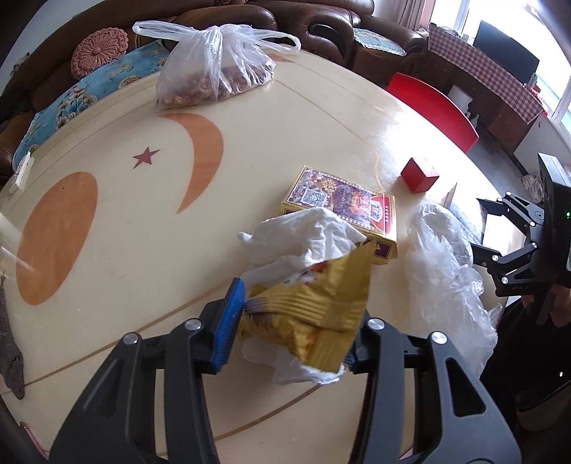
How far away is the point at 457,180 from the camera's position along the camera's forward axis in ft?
0.791

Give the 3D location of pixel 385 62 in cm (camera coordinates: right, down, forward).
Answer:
(71.6, -120.4, 111.0)

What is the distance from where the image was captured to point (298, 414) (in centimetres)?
11.1

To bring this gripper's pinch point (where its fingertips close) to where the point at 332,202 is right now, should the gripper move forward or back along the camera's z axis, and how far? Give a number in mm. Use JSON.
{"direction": "forward", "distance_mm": 31}

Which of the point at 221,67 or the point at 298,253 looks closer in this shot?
the point at 298,253

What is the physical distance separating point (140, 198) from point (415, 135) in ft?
1.266

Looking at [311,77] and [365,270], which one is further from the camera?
[311,77]

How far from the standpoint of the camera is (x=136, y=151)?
0.220 metres

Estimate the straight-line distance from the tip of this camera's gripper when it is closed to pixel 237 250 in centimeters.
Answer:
5.6

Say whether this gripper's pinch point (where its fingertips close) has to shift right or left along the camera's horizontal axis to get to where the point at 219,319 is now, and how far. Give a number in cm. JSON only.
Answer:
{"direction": "left", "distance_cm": 2.7}

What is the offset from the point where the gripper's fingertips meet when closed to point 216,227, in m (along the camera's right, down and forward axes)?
(-0.057, -0.037, 0.046)

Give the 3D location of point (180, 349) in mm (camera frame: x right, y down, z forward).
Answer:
(-36, 41, 61)

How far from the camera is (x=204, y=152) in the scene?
22.0 centimetres

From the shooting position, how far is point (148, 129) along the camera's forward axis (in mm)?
243

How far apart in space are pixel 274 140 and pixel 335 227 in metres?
0.156

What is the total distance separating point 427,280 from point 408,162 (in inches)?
5.33

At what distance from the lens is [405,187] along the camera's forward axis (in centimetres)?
21.7

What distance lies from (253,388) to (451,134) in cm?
60.6

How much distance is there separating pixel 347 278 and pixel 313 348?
2.7 cm

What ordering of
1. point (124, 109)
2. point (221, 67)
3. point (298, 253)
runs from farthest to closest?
point (124, 109) → point (221, 67) → point (298, 253)

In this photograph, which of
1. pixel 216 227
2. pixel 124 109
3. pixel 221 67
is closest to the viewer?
pixel 216 227

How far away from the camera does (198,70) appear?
0.778ft

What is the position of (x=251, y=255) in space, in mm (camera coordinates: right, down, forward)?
(-22, 16, 140)

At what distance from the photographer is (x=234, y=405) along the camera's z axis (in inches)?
4.38

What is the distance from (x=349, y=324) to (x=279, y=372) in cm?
6.1

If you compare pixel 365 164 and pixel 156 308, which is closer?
pixel 156 308

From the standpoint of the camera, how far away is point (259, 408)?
0.112 meters
